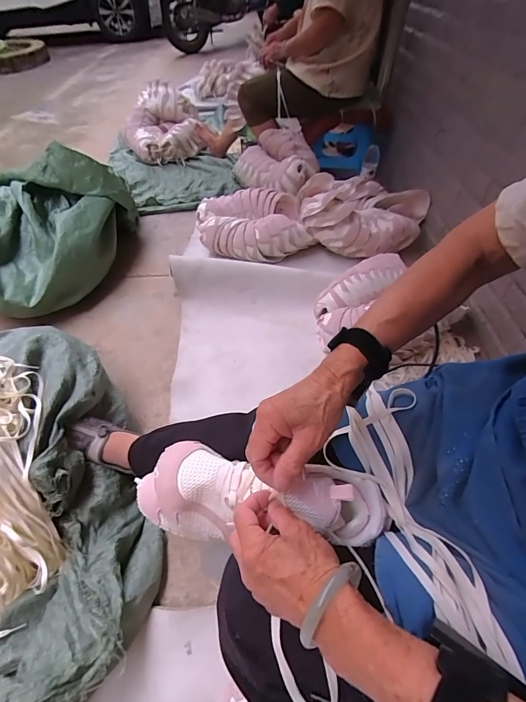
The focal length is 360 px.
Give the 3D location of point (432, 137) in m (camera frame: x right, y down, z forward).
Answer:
(0.614, -0.774, 1.289)

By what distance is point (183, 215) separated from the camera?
1.552m

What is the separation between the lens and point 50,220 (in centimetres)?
114.7

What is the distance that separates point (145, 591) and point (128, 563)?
63 millimetres

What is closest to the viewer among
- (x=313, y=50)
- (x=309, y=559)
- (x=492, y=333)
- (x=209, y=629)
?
(x=309, y=559)

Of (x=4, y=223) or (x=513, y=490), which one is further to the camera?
(x=4, y=223)

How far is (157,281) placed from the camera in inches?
48.84

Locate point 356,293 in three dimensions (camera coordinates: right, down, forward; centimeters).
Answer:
(25.3, -15.8, 97.1)

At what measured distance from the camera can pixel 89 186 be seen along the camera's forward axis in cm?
118.5

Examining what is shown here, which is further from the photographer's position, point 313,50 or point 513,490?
point 313,50

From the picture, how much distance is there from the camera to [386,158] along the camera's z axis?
59.59 inches

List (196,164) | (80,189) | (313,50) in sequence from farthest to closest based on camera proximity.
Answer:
(196,164), (313,50), (80,189)

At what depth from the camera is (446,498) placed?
14.26 inches

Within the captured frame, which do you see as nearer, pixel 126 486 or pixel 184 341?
pixel 126 486

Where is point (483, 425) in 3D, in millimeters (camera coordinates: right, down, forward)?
(237, 80, 388)

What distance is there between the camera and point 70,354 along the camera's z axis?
2.496 ft

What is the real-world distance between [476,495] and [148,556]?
556 millimetres

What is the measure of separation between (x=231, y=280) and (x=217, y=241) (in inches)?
8.58

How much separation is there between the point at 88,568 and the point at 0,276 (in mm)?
846

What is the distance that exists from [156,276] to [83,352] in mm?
541

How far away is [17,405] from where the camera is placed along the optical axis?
63.5 centimetres

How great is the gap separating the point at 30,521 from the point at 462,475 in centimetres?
64.7

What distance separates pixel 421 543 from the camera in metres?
0.353
